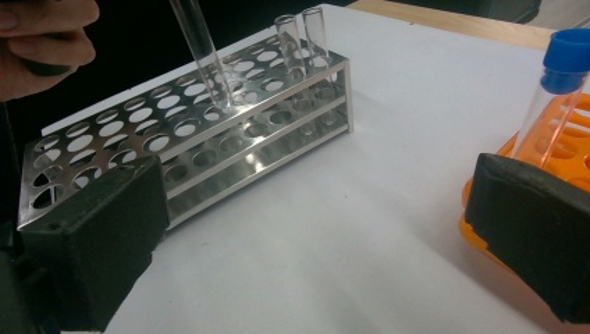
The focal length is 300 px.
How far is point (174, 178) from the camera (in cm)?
22.5
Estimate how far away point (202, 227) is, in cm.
23.9
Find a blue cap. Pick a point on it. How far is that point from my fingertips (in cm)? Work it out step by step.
Where the fingertips would meet: pixel (318, 184), depth ~ 11.2 cm
Blue cap: pixel (567, 61), depth ~ 10.6 cm
Forward = object depth - fingertip depth = 10.6 - 11.2 = -0.6 cm
Right of the fingertips ~ 8.8 cm
Down from the fingertips ~ -4.4 cm
Total distance = sqrt(forward**2 + right**2 + down**2) = sqrt((-0.6)**2 + 8.8**2 + (-4.4)**2) = 9.9 cm
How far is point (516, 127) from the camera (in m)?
0.251
